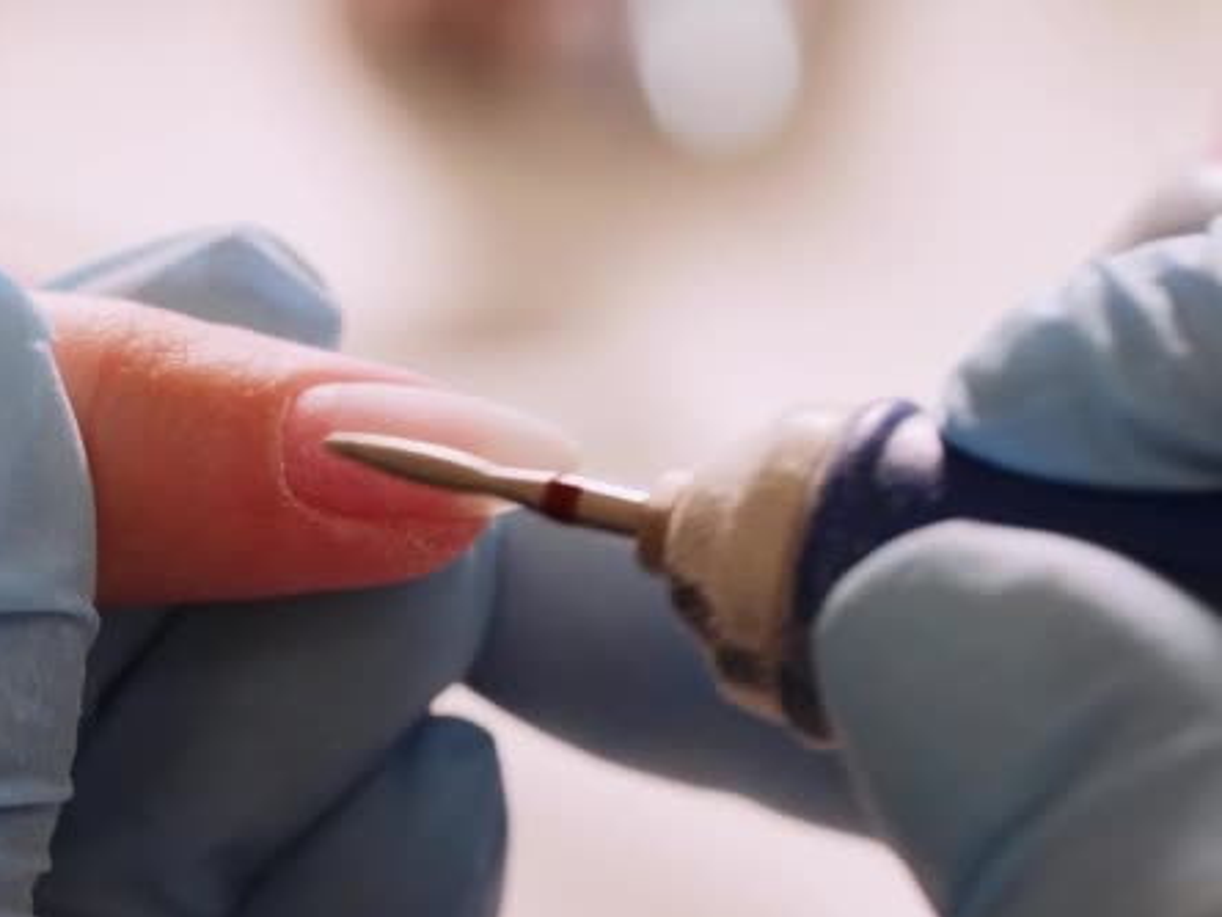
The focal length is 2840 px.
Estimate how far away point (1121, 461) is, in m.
0.14
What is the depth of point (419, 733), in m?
0.18
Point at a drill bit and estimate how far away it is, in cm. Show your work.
Pixel: (499, 480)
Edge pixels: (326, 439), (648, 516)
Apparent span = √((648 − 326)² + (516 − 439)²) = 331 px
Real span ≈ 1.7 cm
Depth = focal length × real span ÷ apparent span = 2840 × 1.7 ÷ 331 = 14.6 cm
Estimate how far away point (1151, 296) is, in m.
0.14
